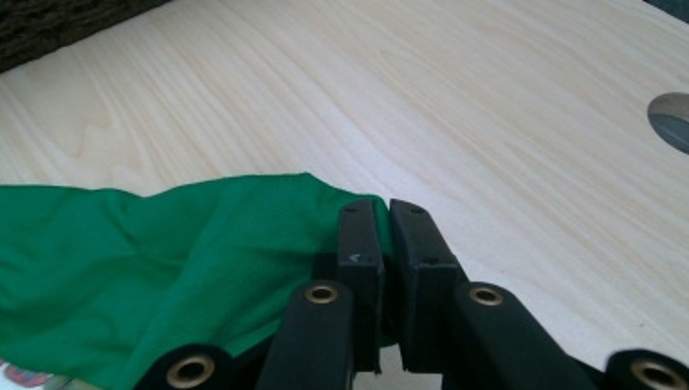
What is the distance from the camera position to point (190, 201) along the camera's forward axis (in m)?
0.197

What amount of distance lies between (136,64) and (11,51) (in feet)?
0.229

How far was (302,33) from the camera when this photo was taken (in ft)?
0.864

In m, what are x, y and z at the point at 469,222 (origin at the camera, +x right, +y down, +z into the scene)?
(0.062, 0.014, 0.193)

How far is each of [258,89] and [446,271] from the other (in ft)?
0.632

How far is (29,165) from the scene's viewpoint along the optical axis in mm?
208

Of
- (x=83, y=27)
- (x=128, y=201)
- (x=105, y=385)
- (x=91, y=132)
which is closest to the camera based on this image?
(x=105, y=385)

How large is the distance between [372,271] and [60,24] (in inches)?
10.77

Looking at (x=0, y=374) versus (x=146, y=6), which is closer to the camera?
(x=0, y=374)

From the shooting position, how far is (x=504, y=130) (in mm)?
223

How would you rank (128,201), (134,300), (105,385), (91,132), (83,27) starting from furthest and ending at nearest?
(83,27) > (91,132) > (128,201) > (134,300) > (105,385)

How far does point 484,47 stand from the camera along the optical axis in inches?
10.16

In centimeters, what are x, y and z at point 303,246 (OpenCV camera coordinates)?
(-1.7, 2.1, 16.1)

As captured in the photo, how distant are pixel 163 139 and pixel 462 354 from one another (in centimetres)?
20.3

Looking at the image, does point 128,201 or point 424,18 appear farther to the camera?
point 424,18

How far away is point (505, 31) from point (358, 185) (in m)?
0.160

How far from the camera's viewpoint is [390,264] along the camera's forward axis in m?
0.094

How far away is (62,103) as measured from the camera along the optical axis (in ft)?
0.754

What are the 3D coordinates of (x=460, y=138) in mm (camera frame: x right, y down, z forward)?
(65, -32, 220)

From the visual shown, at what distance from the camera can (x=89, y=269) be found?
0.179 meters

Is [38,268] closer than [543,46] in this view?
Yes

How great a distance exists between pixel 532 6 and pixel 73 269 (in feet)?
1.072

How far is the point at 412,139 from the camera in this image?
21.9cm
